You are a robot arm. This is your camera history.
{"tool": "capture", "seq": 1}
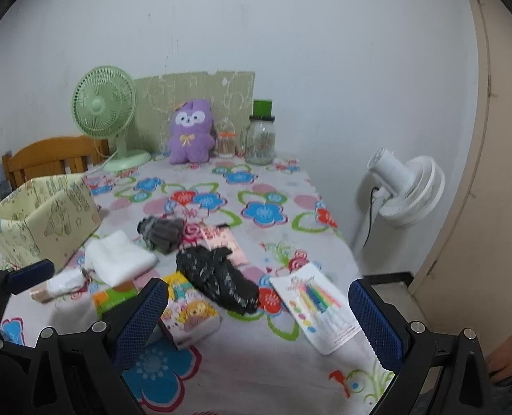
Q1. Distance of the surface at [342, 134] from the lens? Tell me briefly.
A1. Roughly 0.696 m.

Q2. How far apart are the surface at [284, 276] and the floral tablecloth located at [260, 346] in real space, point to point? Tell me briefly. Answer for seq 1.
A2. It's about 0.097 m.

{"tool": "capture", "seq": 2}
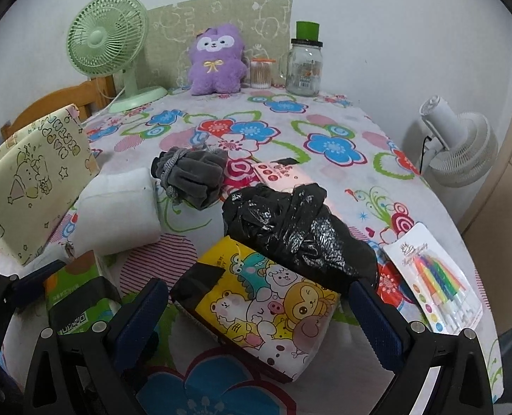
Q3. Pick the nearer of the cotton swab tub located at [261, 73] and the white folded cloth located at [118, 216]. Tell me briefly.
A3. The white folded cloth, I think.

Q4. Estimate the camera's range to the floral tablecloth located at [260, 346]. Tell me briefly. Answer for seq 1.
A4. About 0.167 m.

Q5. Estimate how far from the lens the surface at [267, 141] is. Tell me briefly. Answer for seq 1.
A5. Close to 0.580 m.

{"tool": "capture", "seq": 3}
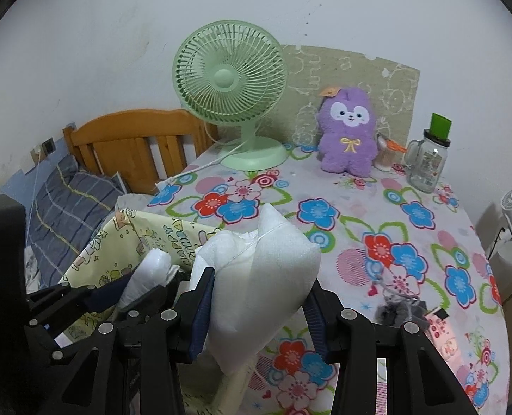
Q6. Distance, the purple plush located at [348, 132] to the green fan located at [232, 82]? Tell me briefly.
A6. Somewhere around 0.261 m.

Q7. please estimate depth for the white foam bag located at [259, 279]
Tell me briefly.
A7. About 0.096 m.

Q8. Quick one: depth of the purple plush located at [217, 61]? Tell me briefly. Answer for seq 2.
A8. I'd say 0.407 m.

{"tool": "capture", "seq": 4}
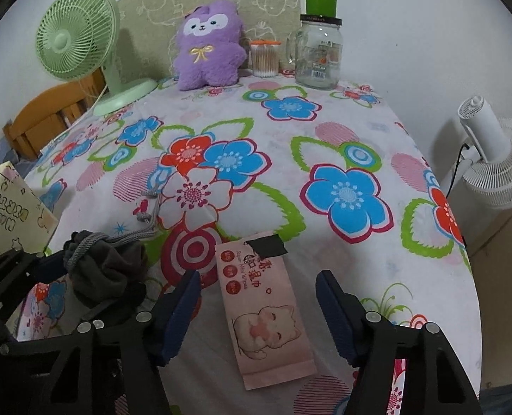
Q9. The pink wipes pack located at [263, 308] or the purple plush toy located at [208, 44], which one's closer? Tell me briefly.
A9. The pink wipes pack is closer.

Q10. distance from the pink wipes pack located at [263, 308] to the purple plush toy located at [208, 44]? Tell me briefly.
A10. Approximately 0.410 m.

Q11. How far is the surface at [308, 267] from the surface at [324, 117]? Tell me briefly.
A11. 0.206 m or so.

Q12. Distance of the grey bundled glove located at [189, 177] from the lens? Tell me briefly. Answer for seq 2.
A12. Estimated at 0.156 m.

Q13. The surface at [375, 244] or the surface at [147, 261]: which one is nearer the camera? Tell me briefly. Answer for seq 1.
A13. The surface at [147, 261], by the look of it.

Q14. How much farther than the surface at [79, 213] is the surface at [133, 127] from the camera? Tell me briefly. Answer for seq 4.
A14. Around 0.105 m deeper.

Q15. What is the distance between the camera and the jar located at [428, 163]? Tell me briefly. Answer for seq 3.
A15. 0.364 m, roughly.

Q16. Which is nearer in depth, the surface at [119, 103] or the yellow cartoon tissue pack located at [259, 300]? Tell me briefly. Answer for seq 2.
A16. The yellow cartoon tissue pack located at [259, 300] is the nearer one.

